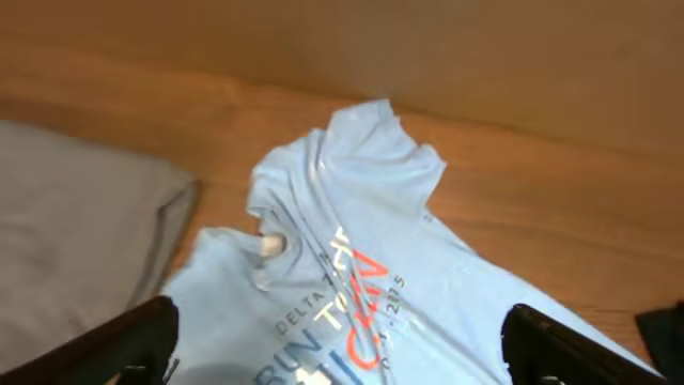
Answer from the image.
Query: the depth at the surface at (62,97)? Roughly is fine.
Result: 18 in.
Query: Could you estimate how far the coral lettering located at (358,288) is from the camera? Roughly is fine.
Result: 18 in.
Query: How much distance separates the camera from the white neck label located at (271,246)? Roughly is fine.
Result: 18 in.
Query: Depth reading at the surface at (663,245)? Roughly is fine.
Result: 21 in.
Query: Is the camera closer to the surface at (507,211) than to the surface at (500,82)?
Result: No.
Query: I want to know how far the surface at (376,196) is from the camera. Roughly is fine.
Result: 19 in.
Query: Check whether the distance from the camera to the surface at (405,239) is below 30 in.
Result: Yes.
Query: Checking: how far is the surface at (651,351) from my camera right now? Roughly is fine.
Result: 19 in.
